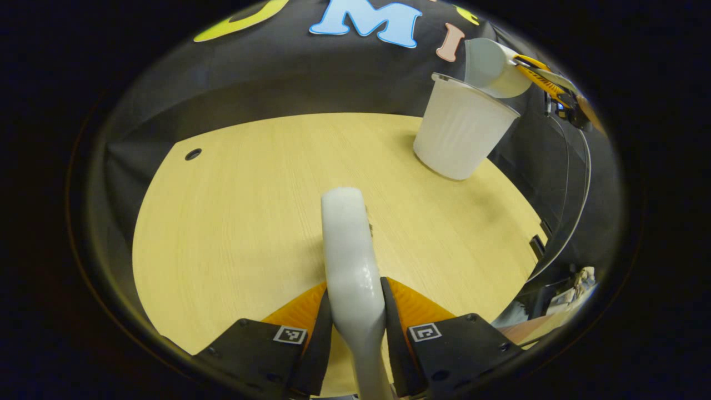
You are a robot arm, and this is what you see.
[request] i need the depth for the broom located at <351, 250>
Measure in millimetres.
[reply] 123 millimetres
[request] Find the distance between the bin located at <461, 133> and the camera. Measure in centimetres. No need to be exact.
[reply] 31 centimetres
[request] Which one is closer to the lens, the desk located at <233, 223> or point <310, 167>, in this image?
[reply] the desk located at <233, 223>
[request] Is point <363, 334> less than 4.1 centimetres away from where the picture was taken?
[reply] no
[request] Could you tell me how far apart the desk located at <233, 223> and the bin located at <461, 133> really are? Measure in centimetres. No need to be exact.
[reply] 48 centimetres
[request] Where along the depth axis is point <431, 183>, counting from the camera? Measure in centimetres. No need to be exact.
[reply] 38 centimetres
